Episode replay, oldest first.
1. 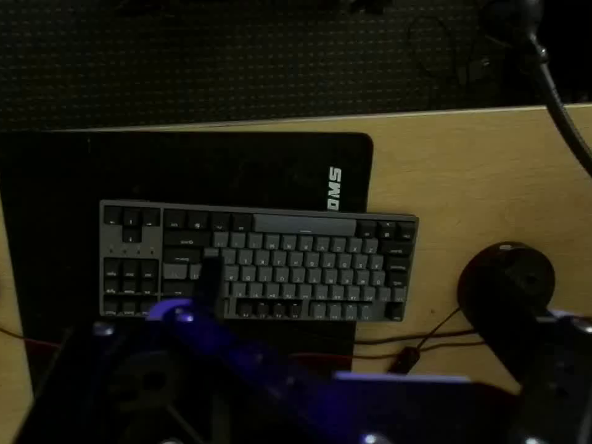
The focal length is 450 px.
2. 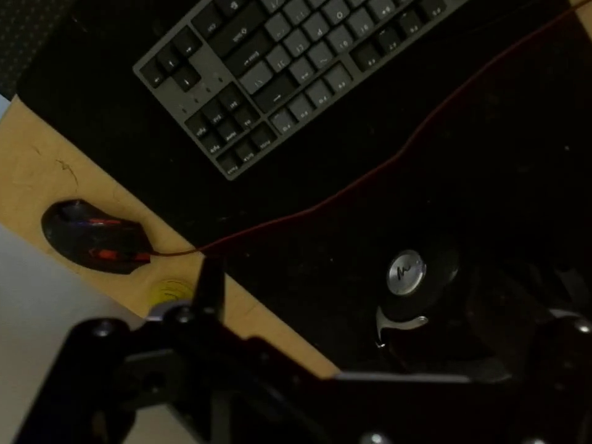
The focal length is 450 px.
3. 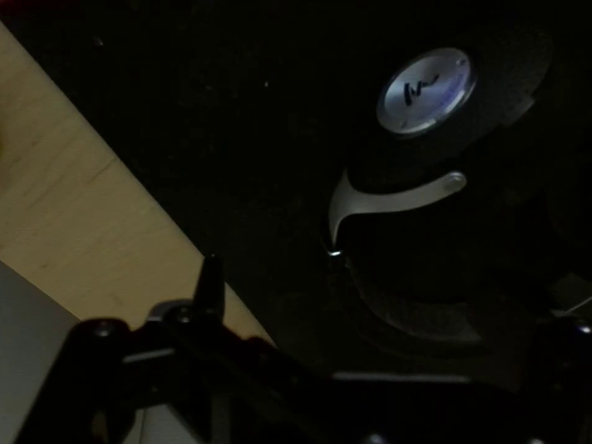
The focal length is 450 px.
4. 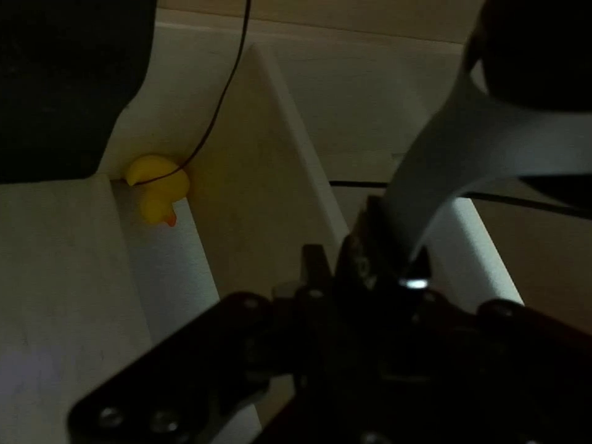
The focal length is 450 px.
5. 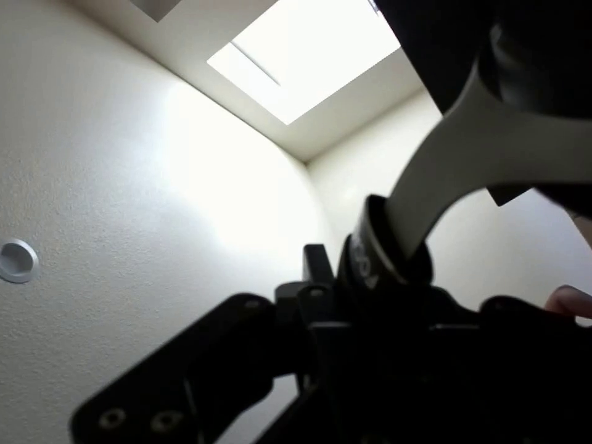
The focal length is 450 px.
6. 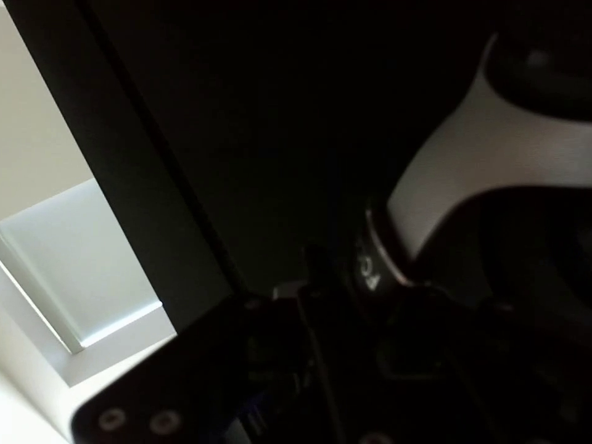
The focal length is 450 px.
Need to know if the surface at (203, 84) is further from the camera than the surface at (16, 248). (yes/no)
No.
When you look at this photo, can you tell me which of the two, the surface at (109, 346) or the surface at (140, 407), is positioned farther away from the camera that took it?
surface at (109, 346)
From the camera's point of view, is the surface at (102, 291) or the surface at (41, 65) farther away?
surface at (102, 291)
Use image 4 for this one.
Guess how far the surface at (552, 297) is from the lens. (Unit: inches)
31.3
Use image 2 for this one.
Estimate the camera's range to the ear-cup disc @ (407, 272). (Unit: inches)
16.9
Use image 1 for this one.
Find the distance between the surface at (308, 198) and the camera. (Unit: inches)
20.5
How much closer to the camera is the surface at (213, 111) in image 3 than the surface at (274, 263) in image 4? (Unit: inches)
6.2
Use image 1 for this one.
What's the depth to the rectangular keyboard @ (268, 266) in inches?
20.7
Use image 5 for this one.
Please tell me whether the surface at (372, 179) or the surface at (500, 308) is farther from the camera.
surface at (372, 179)
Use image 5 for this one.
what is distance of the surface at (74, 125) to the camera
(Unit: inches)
90.2
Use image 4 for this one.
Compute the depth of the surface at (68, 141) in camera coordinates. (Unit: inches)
16.4
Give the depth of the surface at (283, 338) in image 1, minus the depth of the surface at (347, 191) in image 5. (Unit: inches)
-166.1
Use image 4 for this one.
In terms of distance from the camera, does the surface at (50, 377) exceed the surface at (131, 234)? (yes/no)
No.
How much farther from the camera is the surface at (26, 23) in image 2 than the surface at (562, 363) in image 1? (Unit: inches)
33.5
